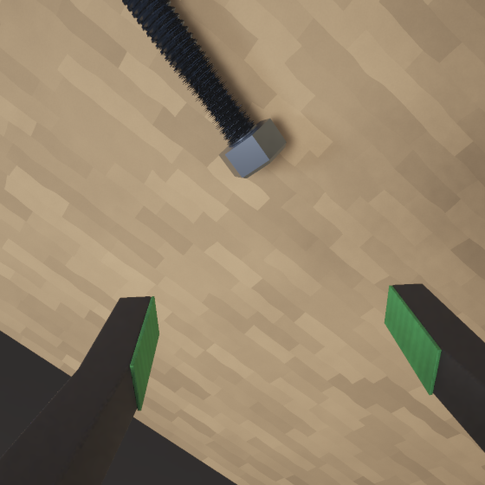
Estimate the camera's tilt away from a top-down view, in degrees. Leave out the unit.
31
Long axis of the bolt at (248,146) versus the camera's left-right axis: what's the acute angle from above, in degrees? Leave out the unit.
53
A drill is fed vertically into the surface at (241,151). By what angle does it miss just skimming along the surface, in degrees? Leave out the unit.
89
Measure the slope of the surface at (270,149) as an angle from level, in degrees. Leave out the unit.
60
